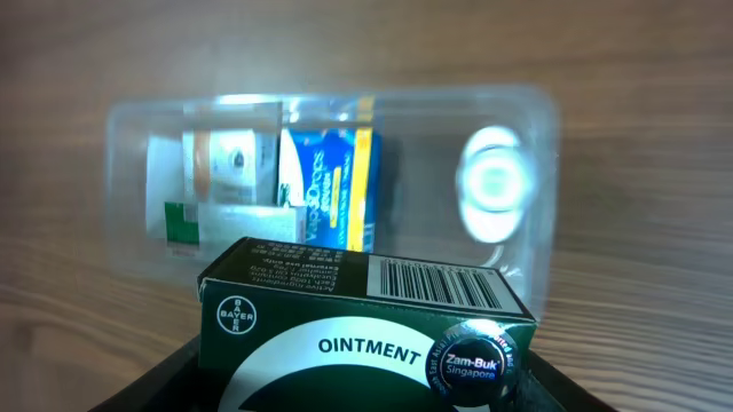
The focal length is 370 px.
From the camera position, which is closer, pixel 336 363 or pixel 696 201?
pixel 336 363

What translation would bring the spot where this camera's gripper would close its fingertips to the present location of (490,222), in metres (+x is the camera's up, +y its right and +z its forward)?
(0.026, 0.065, 0.094)

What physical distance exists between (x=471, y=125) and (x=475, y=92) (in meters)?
0.026

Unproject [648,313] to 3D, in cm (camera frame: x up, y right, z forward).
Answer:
(-7.4, 19.5, 25.1)

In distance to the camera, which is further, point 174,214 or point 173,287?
point 173,287

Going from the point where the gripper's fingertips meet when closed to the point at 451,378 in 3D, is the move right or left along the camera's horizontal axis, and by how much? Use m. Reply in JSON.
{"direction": "right", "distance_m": 0.018}

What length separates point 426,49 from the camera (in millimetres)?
302

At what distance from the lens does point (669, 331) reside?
24.7cm

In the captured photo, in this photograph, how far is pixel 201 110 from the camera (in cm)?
38.1

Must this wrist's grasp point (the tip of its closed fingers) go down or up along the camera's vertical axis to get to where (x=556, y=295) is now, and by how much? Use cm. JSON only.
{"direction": "down", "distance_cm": 3.2}

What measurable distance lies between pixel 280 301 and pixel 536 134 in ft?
0.854

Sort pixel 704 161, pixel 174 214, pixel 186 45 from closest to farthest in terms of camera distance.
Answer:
pixel 704 161 < pixel 174 214 < pixel 186 45

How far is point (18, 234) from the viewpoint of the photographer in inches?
19.19

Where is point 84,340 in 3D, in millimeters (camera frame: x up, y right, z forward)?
(-165, -339, 447)

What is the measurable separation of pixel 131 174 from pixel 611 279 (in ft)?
1.546

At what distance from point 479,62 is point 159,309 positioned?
1.320 ft

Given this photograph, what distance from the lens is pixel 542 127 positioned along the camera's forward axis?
0.273 m

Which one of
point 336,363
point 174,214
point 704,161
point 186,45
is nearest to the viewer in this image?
point 336,363

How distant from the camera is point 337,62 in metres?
0.329

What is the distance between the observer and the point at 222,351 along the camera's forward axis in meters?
0.072

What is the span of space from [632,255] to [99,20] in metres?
0.584

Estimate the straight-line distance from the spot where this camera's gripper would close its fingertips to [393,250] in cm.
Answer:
21.9

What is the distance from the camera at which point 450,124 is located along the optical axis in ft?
0.968

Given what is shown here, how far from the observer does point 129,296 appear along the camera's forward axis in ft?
1.374

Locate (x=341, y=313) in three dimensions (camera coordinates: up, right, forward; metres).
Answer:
(-0.020, -0.004, 0.070)

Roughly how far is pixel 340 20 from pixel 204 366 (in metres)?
0.321

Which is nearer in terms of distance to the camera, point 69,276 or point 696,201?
point 696,201
